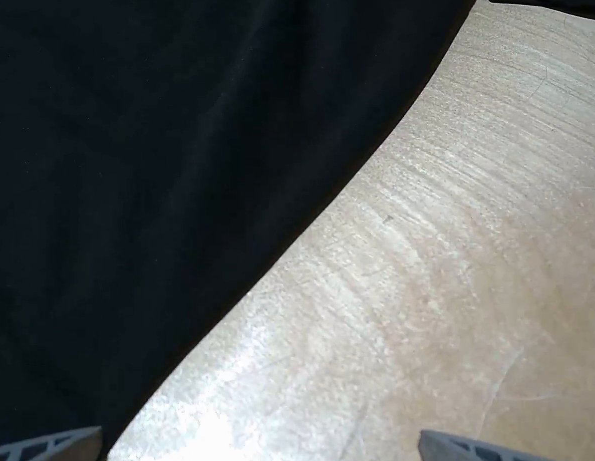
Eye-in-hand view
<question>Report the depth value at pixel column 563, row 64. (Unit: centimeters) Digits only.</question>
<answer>25.3</answer>
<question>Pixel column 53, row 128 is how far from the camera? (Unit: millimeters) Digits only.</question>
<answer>197</answer>
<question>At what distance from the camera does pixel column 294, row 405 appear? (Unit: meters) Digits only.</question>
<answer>0.125</answer>
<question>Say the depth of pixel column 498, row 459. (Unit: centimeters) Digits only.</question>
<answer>8.8</answer>
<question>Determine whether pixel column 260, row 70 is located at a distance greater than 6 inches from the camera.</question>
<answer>Yep.</answer>
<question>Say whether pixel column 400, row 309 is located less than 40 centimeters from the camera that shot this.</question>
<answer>Yep.</answer>
